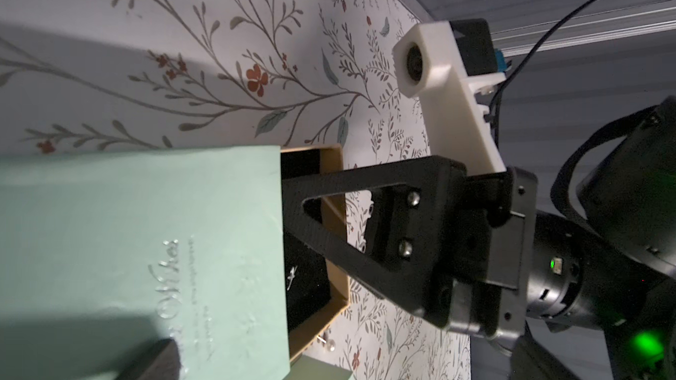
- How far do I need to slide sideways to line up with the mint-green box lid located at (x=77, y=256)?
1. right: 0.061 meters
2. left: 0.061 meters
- 2. left: 0.061 meters
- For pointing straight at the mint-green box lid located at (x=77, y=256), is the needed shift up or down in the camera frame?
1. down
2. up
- 2. up
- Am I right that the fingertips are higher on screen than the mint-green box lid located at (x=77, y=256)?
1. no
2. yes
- 1. no
